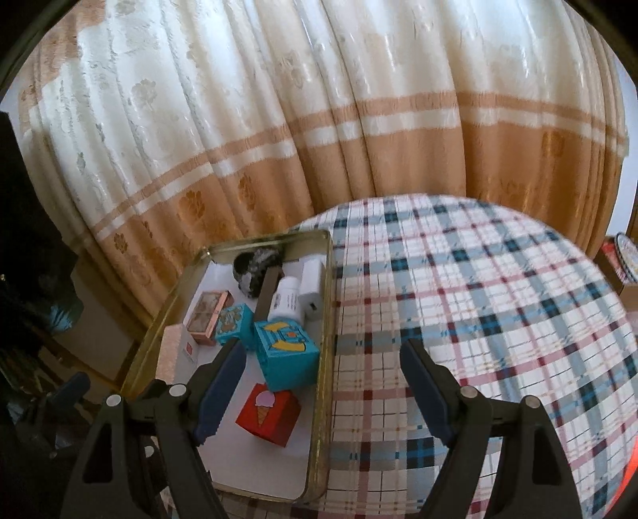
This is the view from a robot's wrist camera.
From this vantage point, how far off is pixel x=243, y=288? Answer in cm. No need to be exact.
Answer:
around 28 cm
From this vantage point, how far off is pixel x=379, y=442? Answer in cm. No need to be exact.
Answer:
around 15 cm
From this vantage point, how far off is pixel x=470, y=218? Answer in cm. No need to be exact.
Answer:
around 31 cm
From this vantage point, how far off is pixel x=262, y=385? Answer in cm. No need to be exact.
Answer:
around 17 cm
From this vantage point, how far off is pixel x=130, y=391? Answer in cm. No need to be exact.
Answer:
around 17 cm
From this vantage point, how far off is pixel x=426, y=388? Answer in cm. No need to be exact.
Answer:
around 8 cm
